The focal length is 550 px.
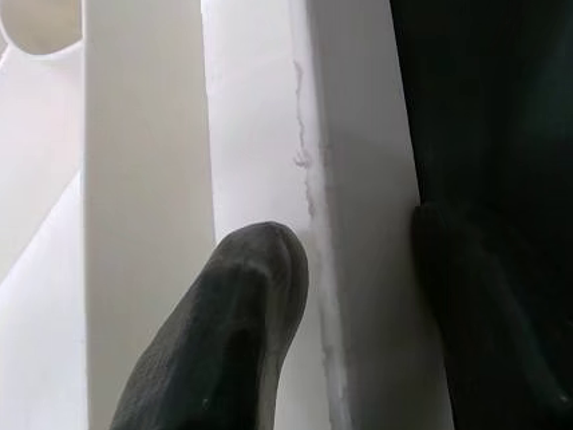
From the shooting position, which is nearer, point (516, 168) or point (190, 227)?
point (516, 168)

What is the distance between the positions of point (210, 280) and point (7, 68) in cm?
12.6

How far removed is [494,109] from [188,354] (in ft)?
0.261

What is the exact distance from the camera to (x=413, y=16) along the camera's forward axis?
0.118 meters

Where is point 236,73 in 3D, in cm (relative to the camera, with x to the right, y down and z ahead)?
(-1.5, -4.2, 15.9)

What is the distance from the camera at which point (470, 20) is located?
112mm

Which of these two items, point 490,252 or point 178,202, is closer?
point 490,252

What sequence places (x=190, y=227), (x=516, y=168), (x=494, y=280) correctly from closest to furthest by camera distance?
(x=494, y=280) < (x=516, y=168) < (x=190, y=227)

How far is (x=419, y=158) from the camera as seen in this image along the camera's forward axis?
114mm

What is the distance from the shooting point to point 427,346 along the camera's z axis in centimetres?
9.0

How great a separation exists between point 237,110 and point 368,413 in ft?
0.335

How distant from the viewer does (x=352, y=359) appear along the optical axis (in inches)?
3.00

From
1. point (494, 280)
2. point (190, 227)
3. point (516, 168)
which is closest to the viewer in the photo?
point (494, 280)

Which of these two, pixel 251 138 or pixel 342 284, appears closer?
pixel 342 284

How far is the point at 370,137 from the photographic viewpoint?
0.097 metres

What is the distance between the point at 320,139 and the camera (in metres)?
0.085

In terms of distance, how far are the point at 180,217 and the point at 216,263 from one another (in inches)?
2.76

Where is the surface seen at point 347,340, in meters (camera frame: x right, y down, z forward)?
(0.009, 0.018, 0.077)

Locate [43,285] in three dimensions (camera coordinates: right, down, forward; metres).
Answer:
(-0.089, 0.026, 0.202)

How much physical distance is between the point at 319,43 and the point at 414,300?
4.6cm

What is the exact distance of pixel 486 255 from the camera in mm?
73

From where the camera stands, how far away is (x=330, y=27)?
0.309 ft

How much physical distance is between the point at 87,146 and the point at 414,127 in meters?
0.080
